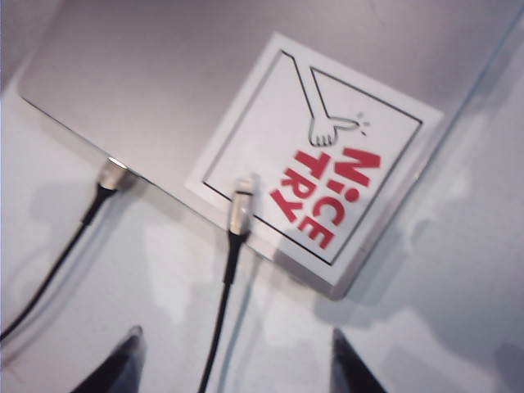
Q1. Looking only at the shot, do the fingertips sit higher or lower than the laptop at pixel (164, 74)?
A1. In the shot, the fingertips appear lower than the laptop at pixel (164, 74).

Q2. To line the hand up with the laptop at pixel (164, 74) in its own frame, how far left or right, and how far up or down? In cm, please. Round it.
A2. You'd move 5 cm left and 4 cm up.

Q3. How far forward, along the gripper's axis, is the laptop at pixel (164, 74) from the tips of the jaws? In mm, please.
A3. 142 mm or so.

